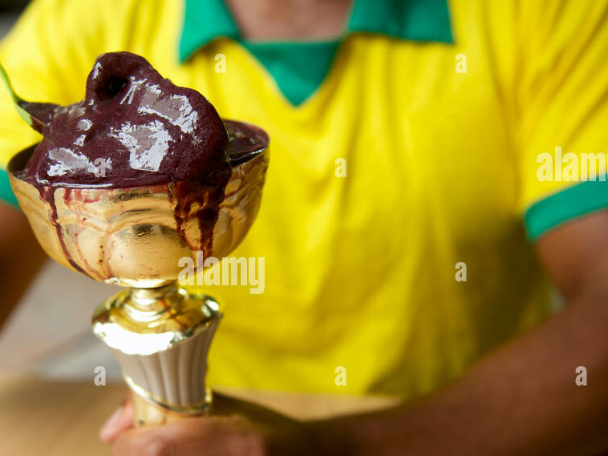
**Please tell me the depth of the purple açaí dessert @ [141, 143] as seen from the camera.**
Somewhere near 56.0 cm.

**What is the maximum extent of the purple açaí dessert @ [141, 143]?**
Approximately 10.5 cm.

